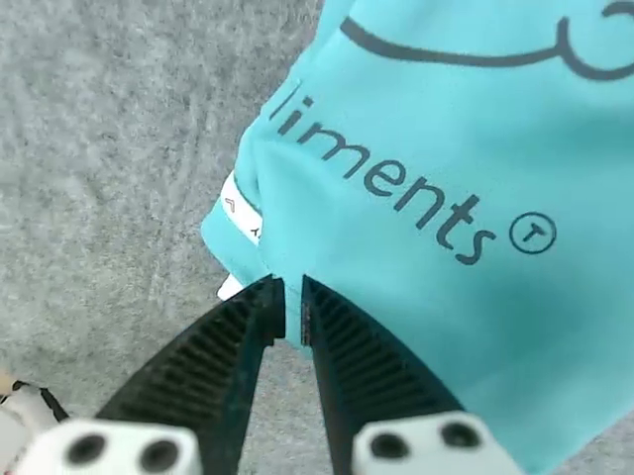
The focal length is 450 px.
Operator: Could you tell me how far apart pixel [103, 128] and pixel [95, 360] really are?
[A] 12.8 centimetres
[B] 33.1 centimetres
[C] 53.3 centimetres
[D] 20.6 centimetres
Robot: A
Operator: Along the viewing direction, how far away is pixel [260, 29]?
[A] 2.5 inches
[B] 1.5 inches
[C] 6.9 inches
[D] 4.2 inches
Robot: C
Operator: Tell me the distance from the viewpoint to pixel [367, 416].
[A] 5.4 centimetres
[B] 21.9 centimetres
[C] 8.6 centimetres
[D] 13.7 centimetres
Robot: C
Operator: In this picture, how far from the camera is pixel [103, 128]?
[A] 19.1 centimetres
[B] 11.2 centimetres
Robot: A
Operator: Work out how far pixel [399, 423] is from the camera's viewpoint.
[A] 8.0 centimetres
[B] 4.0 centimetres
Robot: A
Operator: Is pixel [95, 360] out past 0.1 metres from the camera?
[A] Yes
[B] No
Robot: A
